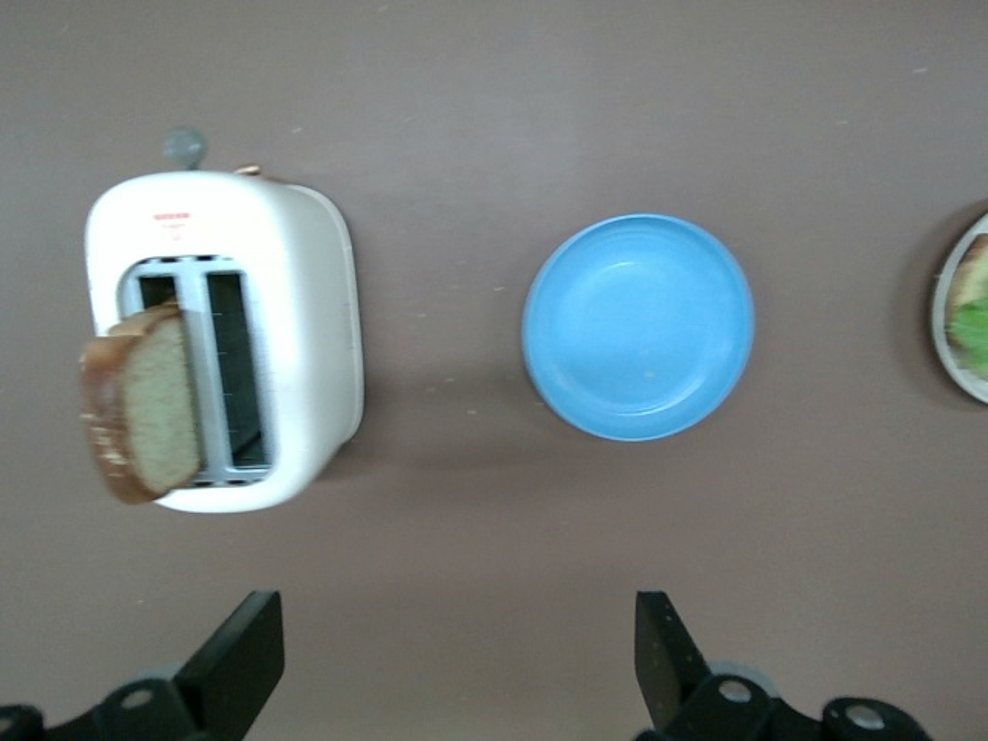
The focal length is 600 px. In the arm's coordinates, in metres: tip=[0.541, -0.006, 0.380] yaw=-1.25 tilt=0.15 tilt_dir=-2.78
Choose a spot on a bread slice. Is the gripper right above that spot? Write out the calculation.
Bread slice: pixel (139, 408)
Spot straight below the gripper: (484, 345)
Offset right in the image ~ -0.187 m
Offset up in the image ~ 0.009 m (measured in the arm's xy plane; from this camera angle, the point appears below the landing spot)
Image right, in the arm's axes = (cos(yaw), sin(yaw)) = (cos(-1.25), sin(-1.25)) = (0.315, -0.949)
Image up, in the arm's axes = (-sin(yaw), cos(yaw)) = (0.949, 0.315)
Move = offset right * image right + offset up * image up = -0.187 * (0.315, -0.949) + 0.009 * (0.949, 0.315) = (-0.050, 0.180) m
New position = tip + move = (0.541, -0.006) + (-0.050, 0.180) = (0.491, 0.174) m
Length of the move = sqrt((-0.050)**2 + 0.180**2) = 0.187 m
Lined up (within 0.02 m)? 0.187 >= 0.02, so no
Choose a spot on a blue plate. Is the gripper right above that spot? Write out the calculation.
Blue plate: pixel (639, 315)
Spot straight below the gripper: (484, 345)
Offset right in the image ~ 0.140 m
Offset up in the image ~ 0.024 m
Image right, in the arm's axes = (cos(yaw), sin(yaw)) = (cos(-1.25), sin(-1.25)) = (0.315, -0.949)
Image up, in the arm's axes = (-sin(yaw), cos(yaw)) = (0.949, 0.315)
Move = offset right * image right + offset up * image up = 0.140 * (0.315, -0.949) + 0.024 * (0.949, 0.315) = (0.067, -0.125) m
New position = tip + move = (0.541, -0.006) + (0.067, -0.125) = (0.608, -0.131) m
Length of the move = sqrt(0.067**2 + (-0.125)**2) = 0.142 m
Lined up (within 0.02 m)? 0.142 >= 0.02, so no
